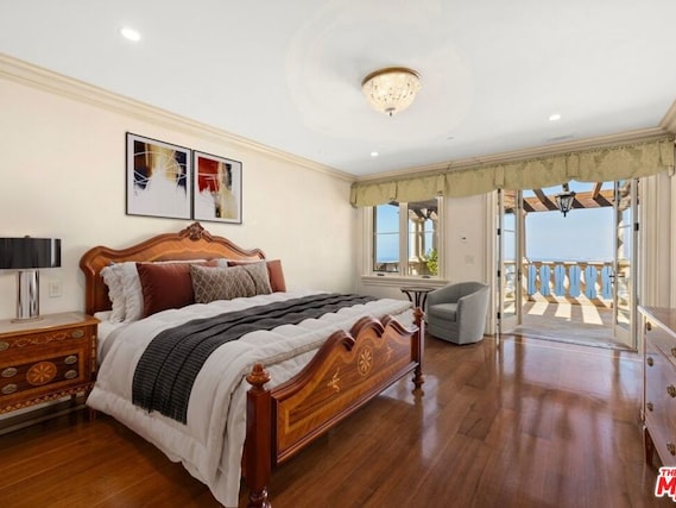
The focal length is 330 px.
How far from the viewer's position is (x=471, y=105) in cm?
296

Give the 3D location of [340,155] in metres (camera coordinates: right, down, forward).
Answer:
(0.03, -1.35, 4.49)

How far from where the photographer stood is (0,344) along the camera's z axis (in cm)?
184

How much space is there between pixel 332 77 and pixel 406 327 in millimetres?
2076

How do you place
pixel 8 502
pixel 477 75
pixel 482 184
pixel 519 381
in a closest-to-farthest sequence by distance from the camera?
pixel 8 502 → pixel 477 75 → pixel 519 381 → pixel 482 184

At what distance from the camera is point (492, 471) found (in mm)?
1763

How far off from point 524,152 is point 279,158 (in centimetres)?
314

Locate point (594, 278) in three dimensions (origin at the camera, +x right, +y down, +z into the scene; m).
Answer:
(5.31, 0.52, 6.91)

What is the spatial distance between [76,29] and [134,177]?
1.21 m

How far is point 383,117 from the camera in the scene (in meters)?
3.23

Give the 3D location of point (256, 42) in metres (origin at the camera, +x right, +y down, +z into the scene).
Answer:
(-0.53, -1.35, 2.10)

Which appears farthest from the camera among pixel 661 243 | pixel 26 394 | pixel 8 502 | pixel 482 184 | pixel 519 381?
pixel 482 184

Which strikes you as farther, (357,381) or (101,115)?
(101,115)

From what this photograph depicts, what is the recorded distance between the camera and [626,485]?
1.66 metres

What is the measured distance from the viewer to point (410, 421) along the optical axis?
228 centimetres

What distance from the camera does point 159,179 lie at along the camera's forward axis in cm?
313

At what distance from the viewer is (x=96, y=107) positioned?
268cm

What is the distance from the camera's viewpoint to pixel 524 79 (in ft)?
8.28

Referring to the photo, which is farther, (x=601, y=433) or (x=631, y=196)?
(x=631, y=196)

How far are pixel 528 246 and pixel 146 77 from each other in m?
8.11

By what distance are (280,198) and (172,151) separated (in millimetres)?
1488

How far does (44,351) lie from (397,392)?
2500mm
